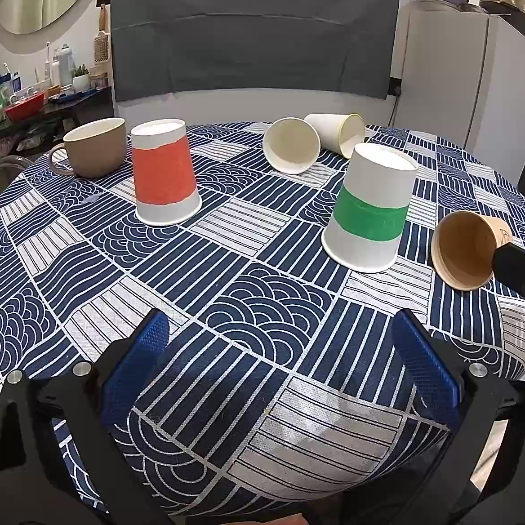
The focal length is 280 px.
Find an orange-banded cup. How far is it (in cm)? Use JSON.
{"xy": [166, 184], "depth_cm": 23.8}
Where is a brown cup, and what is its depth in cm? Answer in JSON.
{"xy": [95, 146], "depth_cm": 29.3}
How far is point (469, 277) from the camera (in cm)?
21.0
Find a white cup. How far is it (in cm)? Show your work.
Position in the image: (291, 142)
Opposite edges: (270, 126), (312, 164)
Apparent size = sqrt((312 - 270)^2 + (164 - 126)^2) = 57 px
Physical size: about 7.3 cm
Distance = focal length * physical size / apparent size = 280 * 7.3 / 57 = 35.9 cm
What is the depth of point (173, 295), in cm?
18.9
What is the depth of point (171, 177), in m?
0.237
